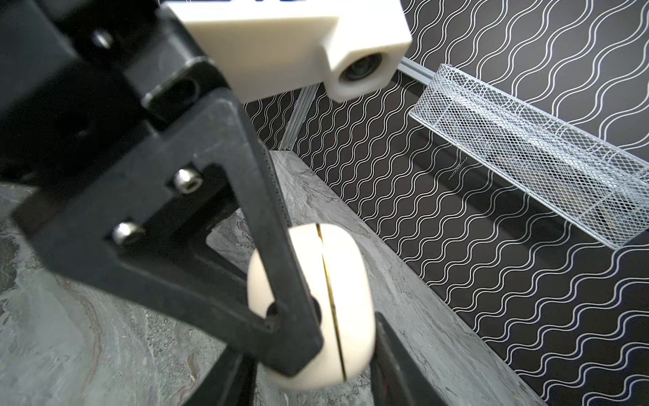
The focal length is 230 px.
Depth aside, aligning with the cream earbud near (x=323, y=237) needs a move of 2 mm right and 40 mm up.
